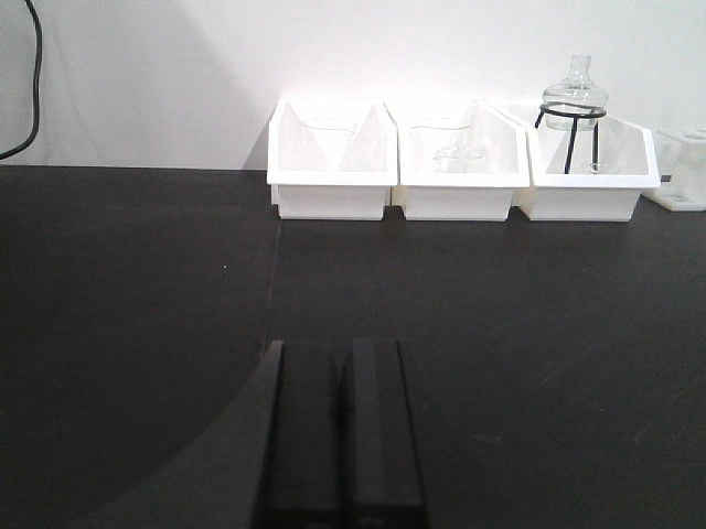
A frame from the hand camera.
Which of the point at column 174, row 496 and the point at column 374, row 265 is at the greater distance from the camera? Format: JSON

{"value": "point at column 374, row 265"}

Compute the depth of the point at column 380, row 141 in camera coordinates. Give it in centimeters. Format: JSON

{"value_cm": 69.3}

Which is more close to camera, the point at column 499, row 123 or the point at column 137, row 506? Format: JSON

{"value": "point at column 137, row 506"}

